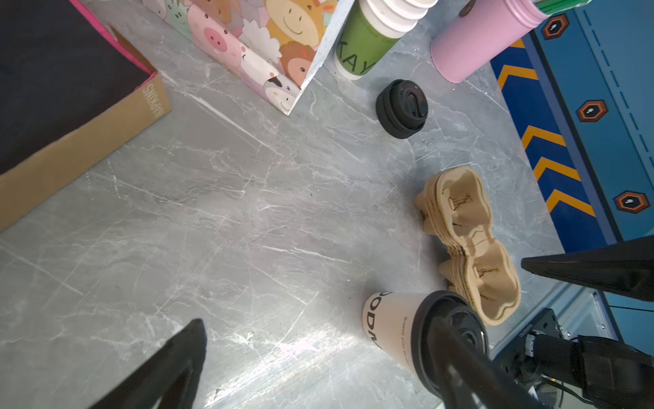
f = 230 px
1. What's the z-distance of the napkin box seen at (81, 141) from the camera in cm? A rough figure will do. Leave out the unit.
20
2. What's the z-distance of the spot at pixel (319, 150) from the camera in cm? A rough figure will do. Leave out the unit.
34
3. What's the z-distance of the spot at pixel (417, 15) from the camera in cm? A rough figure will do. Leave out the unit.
27
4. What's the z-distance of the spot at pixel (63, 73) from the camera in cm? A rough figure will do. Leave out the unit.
20
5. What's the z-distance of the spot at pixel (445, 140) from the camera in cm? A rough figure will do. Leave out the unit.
45
